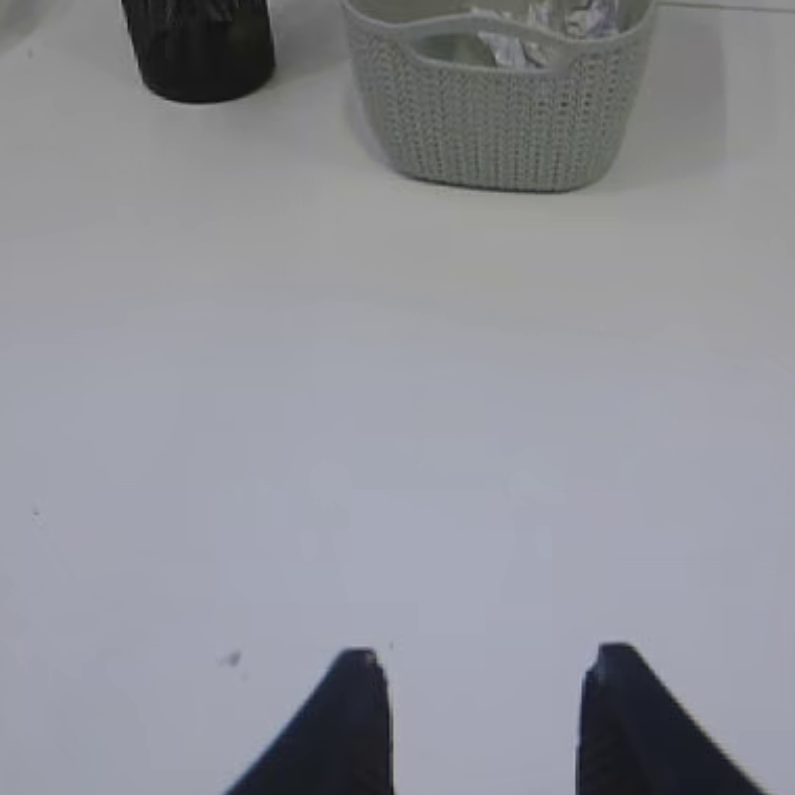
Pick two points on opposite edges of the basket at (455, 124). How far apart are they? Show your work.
Real size ≈ 13.5 cm
Edge pixels: (362, 96), (634, 96)
Size in the image = 634 − 362 = 272 px
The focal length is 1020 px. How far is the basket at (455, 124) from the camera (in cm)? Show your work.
Distance = focal length × real size ÷ size in the image = 1020 × 13.5 ÷ 272 = 50.6 cm
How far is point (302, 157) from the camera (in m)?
0.565
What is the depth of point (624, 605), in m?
0.388
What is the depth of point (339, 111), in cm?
59.2
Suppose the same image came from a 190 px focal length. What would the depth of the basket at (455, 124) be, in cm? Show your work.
Distance = focal length × real size ÷ size in the image = 190 × 13.5 ÷ 272 = 9.4 cm
